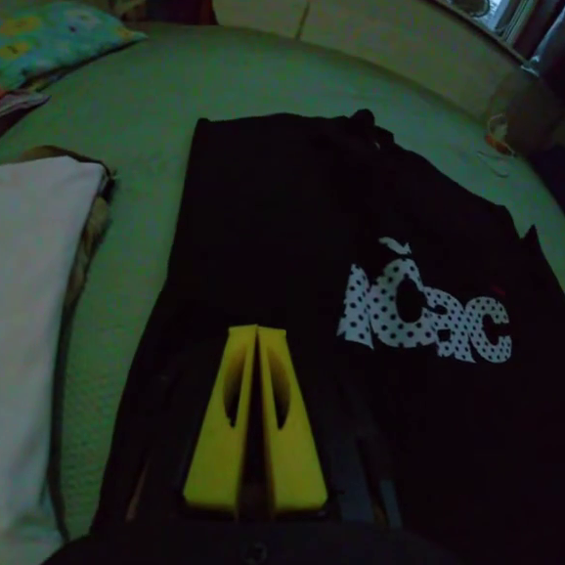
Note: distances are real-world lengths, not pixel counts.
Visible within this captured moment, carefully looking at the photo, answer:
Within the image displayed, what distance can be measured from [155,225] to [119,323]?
133 millimetres

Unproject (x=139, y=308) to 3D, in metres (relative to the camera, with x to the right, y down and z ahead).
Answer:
(-0.149, 0.022, 0.263)

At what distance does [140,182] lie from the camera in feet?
1.166

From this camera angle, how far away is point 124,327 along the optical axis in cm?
24.8

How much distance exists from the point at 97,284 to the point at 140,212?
11.3 cm

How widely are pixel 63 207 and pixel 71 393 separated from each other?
19.6 cm

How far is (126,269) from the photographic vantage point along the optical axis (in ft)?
0.923

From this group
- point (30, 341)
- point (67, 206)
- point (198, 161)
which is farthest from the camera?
point (198, 161)

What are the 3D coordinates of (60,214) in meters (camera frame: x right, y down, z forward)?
(-0.229, -0.086, 0.233)

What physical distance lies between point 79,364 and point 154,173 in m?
0.285

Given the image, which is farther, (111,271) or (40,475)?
(111,271)

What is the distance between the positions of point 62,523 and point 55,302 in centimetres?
21.8

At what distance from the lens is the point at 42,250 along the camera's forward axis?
0.209m

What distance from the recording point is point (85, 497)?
0.158 meters

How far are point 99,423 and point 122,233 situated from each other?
22.1cm

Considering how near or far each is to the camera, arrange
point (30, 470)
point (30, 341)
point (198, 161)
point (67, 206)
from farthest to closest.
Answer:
point (198, 161), point (67, 206), point (30, 341), point (30, 470)

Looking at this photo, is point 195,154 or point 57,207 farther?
point 195,154

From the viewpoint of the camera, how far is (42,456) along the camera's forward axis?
0.467ft

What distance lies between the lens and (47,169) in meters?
0.242

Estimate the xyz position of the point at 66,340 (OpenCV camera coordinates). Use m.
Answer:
(-0.220, 0.048, 0.224)

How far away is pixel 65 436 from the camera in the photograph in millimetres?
180

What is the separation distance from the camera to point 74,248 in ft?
0.774

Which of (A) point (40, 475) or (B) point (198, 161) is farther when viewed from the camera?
(B) point (198, 161)
